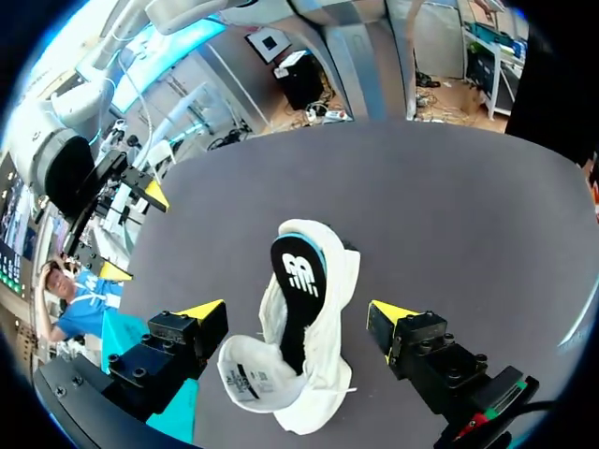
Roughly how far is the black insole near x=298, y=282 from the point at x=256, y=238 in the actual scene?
Roughly 18.1 cm.
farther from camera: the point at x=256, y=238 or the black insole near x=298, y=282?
The point at x=256, y=238.
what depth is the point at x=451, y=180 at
25.4 cm.
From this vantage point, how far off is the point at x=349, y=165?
Around 35.3 cm.
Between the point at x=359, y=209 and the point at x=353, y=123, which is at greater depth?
The point at x=353, y=123 sits farther back.
